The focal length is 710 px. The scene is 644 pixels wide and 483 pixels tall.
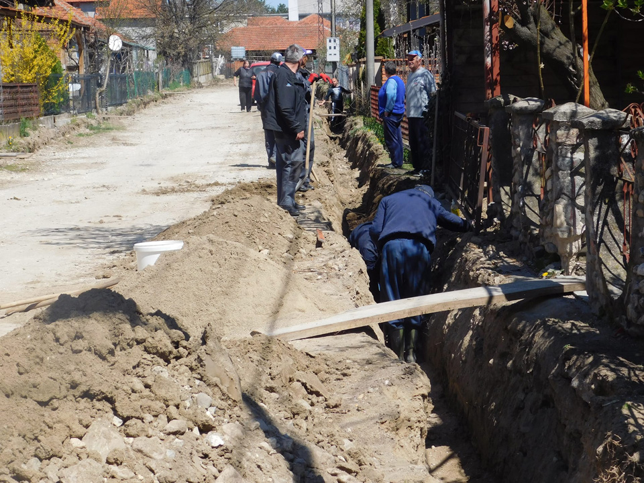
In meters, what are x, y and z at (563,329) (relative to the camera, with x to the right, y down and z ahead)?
(1.51, 0.55, 4.43)

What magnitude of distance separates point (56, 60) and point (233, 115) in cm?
708

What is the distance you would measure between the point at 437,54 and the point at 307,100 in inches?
495

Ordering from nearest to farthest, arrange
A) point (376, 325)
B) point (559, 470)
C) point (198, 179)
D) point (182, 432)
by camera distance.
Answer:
point (182, 432)
point (559, 470)
point (376, 325)
point (198, 179)

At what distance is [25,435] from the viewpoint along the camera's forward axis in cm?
298

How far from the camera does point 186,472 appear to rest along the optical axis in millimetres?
3061

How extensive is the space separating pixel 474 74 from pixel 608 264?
20.7 ft

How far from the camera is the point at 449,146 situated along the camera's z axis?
10.2m

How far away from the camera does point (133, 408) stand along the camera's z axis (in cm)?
329

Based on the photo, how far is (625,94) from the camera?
11141mm

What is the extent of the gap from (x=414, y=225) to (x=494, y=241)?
2.57 ft

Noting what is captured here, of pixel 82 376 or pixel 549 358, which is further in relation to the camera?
pixel 549 358

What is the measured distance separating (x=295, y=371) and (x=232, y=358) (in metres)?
0.41

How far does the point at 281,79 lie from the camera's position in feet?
28.0

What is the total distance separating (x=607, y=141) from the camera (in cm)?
458

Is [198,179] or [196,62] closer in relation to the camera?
[198,179]

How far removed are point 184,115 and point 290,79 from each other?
847 inches

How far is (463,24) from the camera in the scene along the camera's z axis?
10.3m

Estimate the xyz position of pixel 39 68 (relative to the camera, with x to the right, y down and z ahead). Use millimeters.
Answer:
(-8430, -5163, 21234)

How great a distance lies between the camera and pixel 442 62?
10961mm

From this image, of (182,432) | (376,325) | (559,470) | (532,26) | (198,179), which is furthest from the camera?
(198,179)

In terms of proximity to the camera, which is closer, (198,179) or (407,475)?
(407,475)

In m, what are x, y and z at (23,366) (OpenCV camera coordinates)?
(-1.38, 0.58, 3.29)
